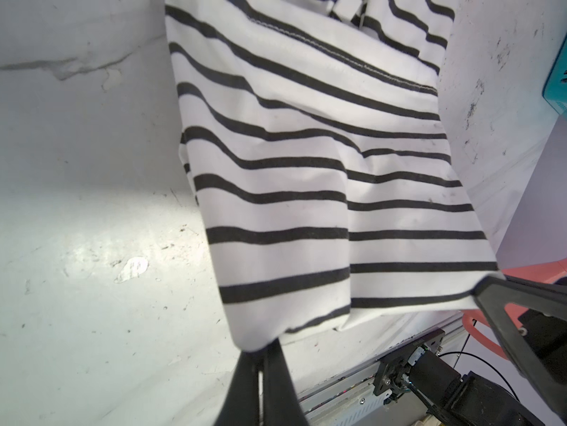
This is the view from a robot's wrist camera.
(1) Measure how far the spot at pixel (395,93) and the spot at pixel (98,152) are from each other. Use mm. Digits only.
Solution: 191
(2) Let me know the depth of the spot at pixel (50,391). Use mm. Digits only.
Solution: 128
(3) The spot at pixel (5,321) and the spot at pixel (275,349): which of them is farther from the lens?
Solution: spot at pixel (5,321)
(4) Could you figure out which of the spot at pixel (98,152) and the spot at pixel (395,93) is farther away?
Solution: spot at pixel (395,93)
